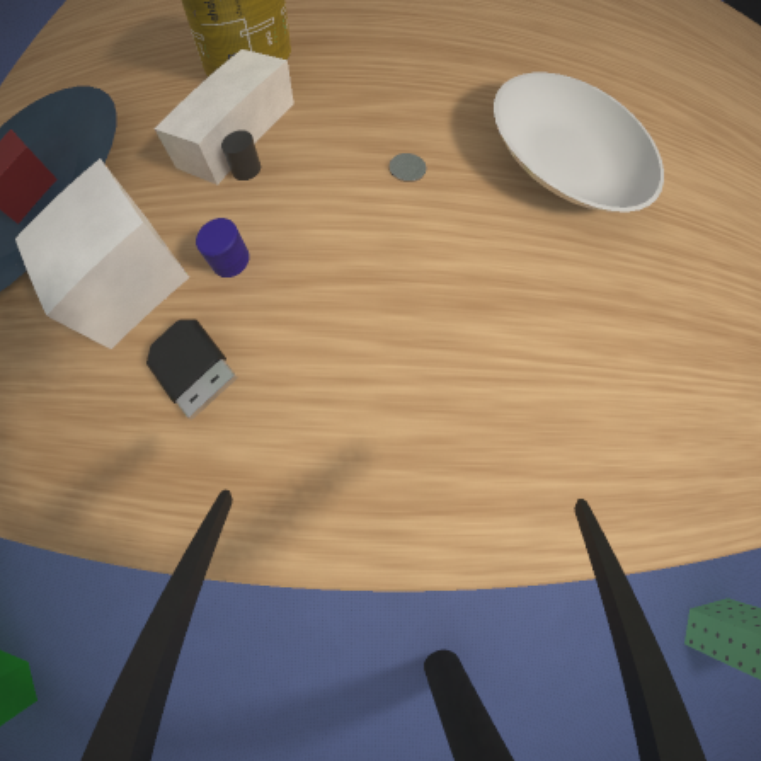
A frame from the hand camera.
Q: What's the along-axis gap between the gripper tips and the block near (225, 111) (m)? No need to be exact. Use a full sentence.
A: Along the gripper's pointing direction, the block near (225, 111) lies ahead of the fingertips by 0.15 meters.
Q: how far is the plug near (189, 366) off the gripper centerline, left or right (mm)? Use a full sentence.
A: Measured left/right from the fingertips, the plug near (189, 366) sits 105 millimeters to the left.
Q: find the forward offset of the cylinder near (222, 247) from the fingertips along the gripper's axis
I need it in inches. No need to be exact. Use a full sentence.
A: In the gripper's forward direction, the gap from the tips to the cylinder near (222, 247) measures 4 inches.
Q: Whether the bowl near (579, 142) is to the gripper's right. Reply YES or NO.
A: YES
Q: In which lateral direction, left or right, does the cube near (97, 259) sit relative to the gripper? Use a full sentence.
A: To reach the cube near (97, 259), the hand has to go left.
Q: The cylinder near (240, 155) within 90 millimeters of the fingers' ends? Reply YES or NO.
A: NO
